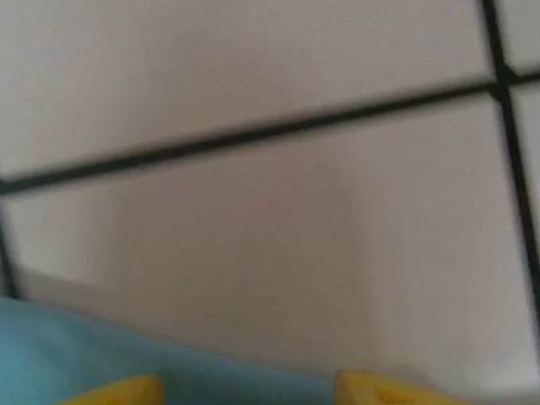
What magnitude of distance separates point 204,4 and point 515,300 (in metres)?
0.083

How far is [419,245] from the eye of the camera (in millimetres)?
106

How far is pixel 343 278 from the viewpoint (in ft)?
0.343

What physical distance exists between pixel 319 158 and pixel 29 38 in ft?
0.193

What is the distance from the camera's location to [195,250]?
101mm

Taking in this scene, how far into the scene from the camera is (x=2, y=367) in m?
0.096

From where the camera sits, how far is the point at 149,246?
0.330 ft

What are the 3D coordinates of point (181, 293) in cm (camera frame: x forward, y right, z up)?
(10.2, -1.7, -1.8)

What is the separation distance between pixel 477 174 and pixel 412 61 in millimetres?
25

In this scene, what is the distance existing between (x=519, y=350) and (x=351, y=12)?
0.243 ft

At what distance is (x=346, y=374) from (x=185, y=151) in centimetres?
4.9

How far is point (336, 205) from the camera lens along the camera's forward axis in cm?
10.4

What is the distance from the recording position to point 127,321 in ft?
0.332

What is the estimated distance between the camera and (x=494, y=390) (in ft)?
0.357

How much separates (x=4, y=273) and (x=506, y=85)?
0.338ft

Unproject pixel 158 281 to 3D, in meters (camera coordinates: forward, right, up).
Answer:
(0.101, -0.021, -0.015)

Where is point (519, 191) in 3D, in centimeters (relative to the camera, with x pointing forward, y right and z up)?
(10.7, 4.8, 0.2)

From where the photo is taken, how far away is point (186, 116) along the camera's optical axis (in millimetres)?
100
